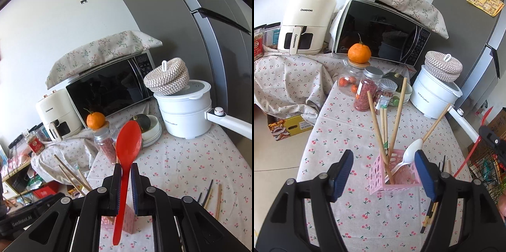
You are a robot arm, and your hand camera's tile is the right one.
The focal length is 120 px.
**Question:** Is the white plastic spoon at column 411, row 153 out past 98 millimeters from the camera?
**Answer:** yes

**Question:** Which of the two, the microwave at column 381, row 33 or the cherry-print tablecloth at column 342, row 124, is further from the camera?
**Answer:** the microwave

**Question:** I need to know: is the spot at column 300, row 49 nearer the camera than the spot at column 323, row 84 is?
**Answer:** yes

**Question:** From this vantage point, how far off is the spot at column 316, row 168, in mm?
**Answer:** about 233 millimeters

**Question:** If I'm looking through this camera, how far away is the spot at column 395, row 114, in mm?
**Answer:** about 458 millimeters

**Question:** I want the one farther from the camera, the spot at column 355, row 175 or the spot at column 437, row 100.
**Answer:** the spot at column 437, row 100

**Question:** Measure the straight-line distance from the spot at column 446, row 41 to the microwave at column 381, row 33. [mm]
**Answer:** about 461 millimeters

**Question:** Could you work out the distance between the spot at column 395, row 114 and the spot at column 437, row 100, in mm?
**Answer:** about 184 millimeters

